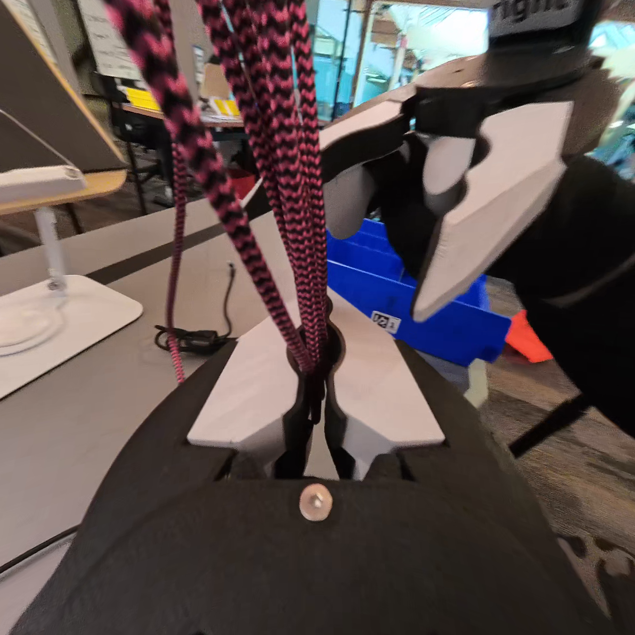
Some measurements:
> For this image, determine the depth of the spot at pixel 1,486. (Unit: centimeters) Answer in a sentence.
The camera sees the spot at pixel 1,486 at a depth of 21.0 cm.
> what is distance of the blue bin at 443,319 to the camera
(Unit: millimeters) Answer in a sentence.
The estimated depth of the blue bin at 443,319 from the camera is 349 mm.
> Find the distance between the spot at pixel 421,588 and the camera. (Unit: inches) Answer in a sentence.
The camera sees the spot at pixel 421,588 at a depth of 1.6 in.
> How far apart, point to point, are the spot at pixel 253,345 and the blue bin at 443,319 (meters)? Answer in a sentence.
The actual distance between the spot at pixel 253,345 and the blue bin at 443,319 is close to 0.317 m.
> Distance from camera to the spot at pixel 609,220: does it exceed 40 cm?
No
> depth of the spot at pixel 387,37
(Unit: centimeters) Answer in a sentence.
Along the camera's viewing axis, the spot at pixel 387,37 is 483.9 cm out.
